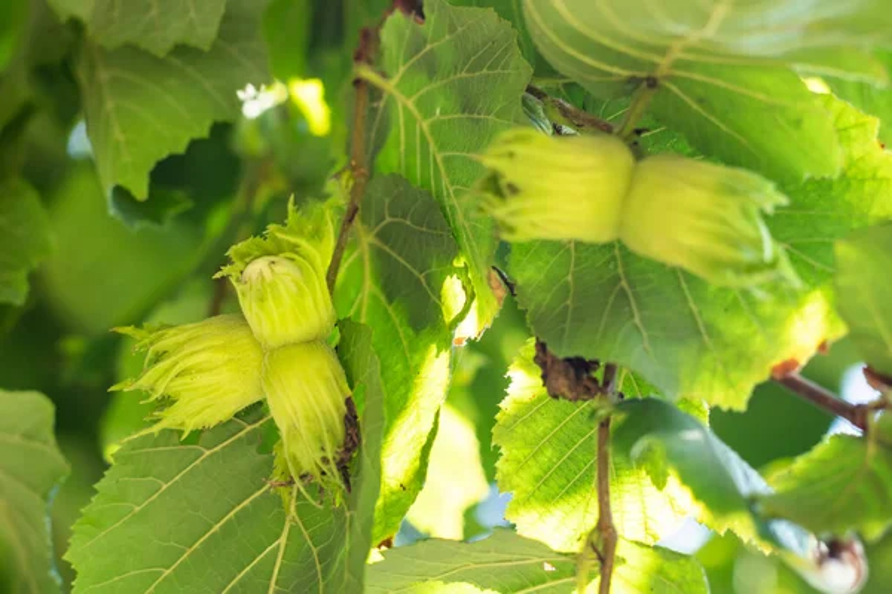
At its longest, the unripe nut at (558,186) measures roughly 29 millimetres.
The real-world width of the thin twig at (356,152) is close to 4 millimetres.
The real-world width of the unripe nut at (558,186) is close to 21 millimetres.
